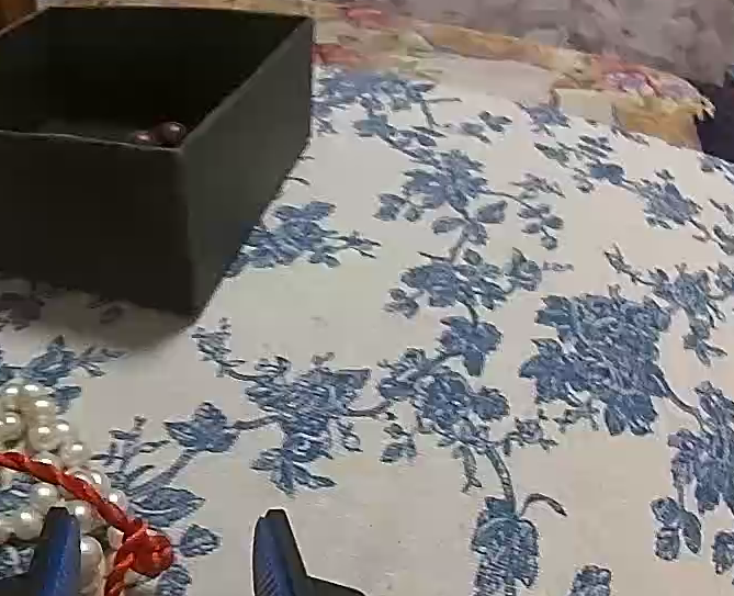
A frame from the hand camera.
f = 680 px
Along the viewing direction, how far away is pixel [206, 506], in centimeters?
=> Approx. 15.0 cm
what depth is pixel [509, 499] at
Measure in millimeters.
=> Approx. 162 mm
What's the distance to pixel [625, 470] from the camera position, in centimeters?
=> Approx. 17.4 cm
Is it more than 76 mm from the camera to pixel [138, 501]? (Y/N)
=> Y
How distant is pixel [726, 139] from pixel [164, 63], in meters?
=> Approx. 1.126 m
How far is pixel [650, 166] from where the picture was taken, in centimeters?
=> Approx. 32.0 cm
